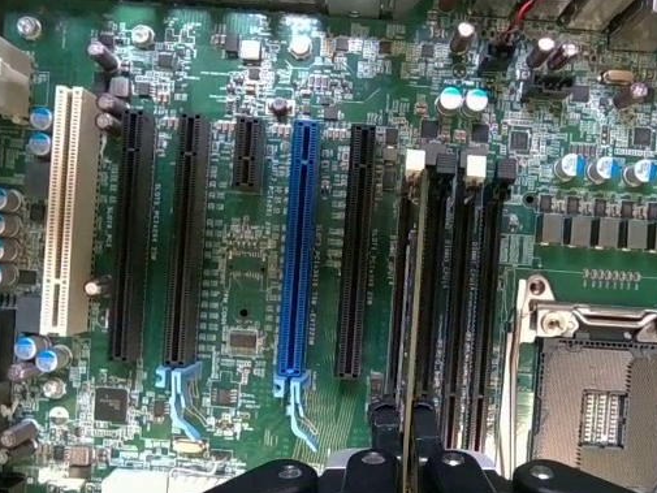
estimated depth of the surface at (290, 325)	18.0 cm.
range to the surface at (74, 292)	18.2 cm.
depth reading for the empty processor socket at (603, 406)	17.9 cm.
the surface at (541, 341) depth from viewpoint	18.1 cm.
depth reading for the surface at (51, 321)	17.8 cm.
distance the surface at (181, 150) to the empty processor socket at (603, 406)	17.8 cm.
